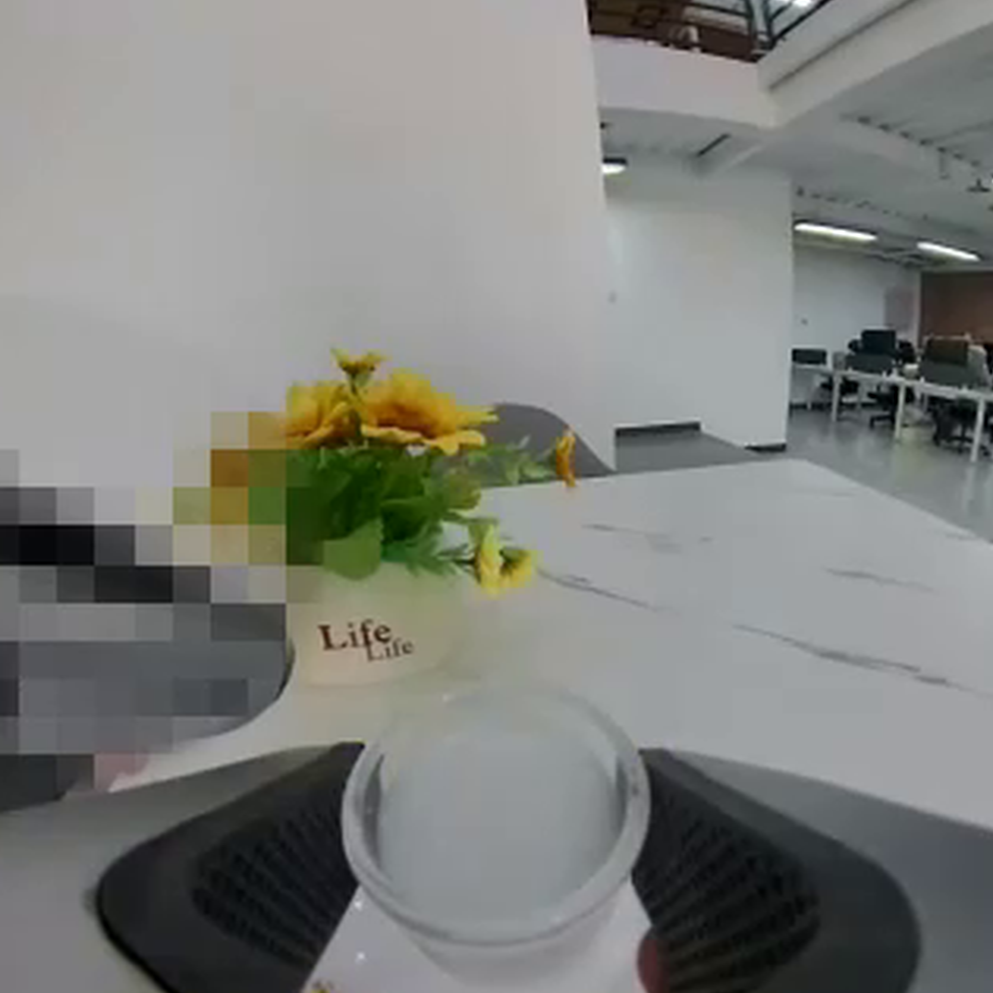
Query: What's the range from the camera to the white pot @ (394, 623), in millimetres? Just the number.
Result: 255
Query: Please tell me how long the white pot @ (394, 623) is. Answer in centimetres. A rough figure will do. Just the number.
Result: 10
